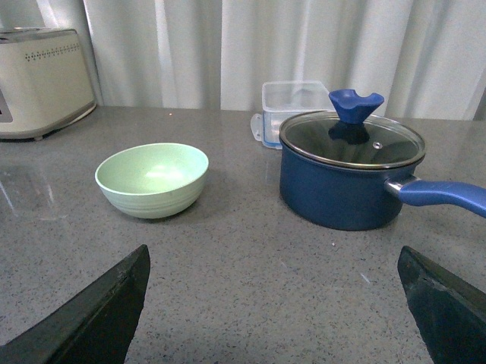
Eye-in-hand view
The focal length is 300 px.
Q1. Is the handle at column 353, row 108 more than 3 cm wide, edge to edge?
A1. yes

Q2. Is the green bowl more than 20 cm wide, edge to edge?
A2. no

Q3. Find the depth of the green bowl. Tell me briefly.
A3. I'd estimate 41.7 cm.

